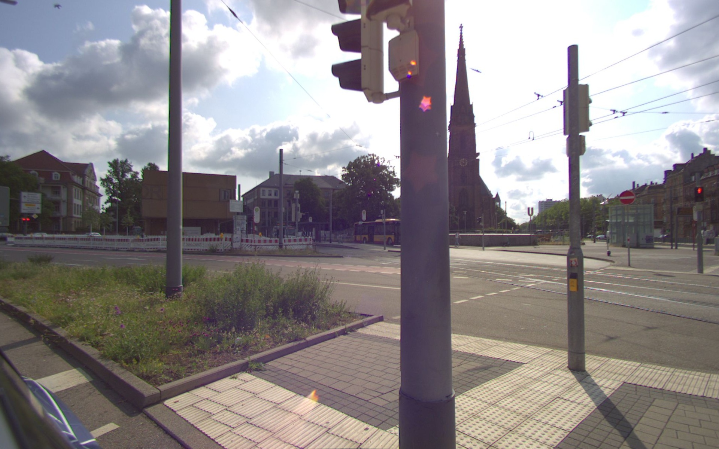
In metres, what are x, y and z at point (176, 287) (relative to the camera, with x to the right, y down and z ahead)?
(-3.59, 1.27, 7.54)

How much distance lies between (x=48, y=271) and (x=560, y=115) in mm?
15464

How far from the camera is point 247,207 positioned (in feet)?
77.4

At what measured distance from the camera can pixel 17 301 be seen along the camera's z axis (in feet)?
22.4

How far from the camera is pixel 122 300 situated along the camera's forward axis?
7.19 meters

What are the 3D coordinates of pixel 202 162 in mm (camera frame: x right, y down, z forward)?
(-2656, -1034, 6551)

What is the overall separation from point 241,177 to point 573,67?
41527 mm

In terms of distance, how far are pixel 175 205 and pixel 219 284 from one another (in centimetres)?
3338

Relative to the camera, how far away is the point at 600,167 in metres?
1.58

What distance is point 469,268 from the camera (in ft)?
50.0

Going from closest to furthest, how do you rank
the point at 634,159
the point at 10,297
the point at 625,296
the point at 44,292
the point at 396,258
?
the point at 634,159
the point at 10,297
the point at 44,292
the point at 625,296
the point at 396,258

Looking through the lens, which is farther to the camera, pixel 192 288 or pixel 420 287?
pixel 420 287

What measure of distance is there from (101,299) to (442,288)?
295 inches

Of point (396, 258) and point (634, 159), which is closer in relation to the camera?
point (634, 159)

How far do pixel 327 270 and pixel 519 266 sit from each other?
8.43m

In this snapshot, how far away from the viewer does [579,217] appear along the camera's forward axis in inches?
65.5

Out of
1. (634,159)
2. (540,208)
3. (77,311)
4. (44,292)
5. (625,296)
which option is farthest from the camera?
(540,208)

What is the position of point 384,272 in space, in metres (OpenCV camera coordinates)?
(1.08, 1.72, 13.51)

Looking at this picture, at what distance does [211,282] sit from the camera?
8.03 meters

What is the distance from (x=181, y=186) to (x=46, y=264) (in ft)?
81.5

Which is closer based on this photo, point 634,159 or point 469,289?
point 634,159

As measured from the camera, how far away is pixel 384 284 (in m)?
10.7

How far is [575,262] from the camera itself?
17.6 meters
